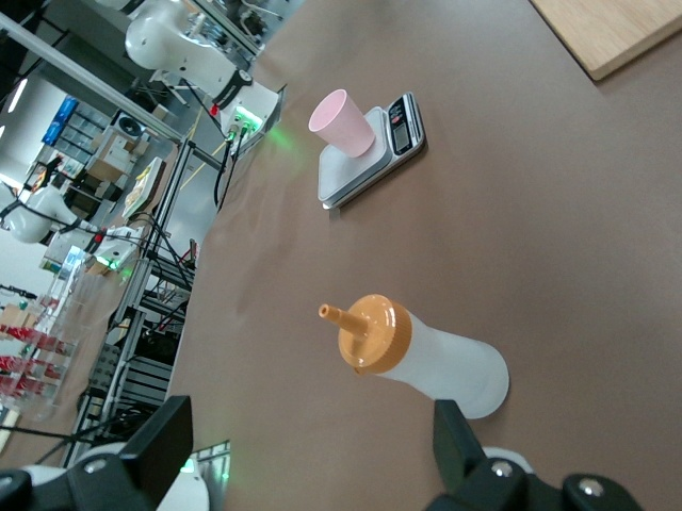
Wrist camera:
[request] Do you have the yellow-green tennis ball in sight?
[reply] no
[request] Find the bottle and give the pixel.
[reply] (426, 351)
